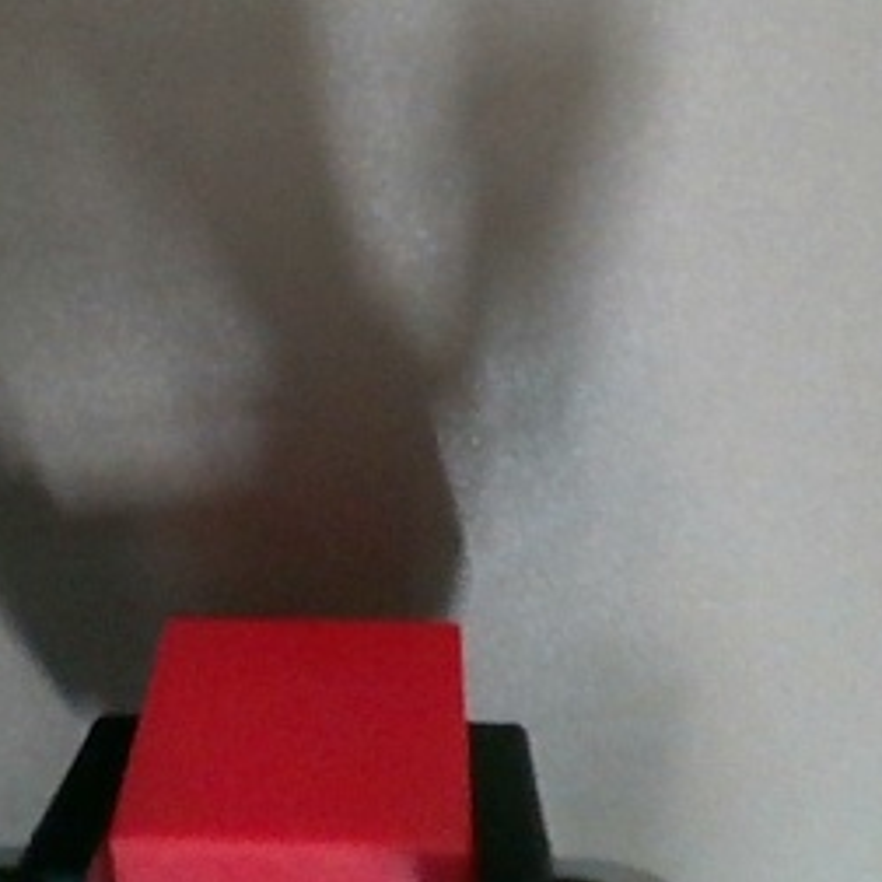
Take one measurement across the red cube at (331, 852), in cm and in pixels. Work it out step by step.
Actual size ≈ 3.4 cm
Edges: (113, 852), (470, 852)
Size in pixels = 470 − 113 = 357 px
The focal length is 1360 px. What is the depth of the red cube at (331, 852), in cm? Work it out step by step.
Depth = focal length × actual size ÷ size in pixels = 1360 × 3.4 ÷ 357 = 13.0 cm
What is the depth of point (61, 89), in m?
0.131
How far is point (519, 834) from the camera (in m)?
0.133
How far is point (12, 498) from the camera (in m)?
0.155
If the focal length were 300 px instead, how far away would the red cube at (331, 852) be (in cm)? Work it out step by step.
Depth = focal length × actual size ÷ size in pixels = 300 × 3.4 ÷ 357 = 2.9 cm
